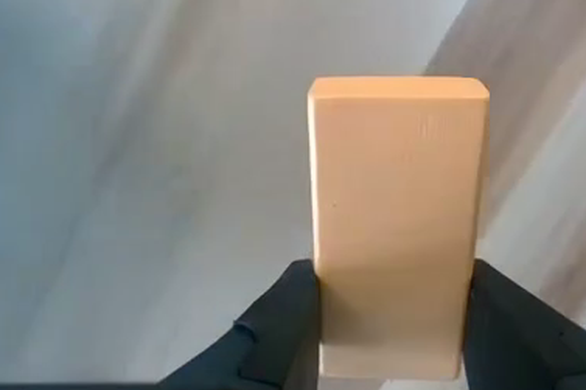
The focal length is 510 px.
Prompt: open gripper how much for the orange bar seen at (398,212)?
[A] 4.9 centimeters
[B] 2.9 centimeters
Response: B

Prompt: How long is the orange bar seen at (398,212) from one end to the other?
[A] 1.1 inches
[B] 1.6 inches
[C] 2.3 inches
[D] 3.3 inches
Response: C

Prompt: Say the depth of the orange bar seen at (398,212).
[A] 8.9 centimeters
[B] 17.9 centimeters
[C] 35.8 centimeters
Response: A

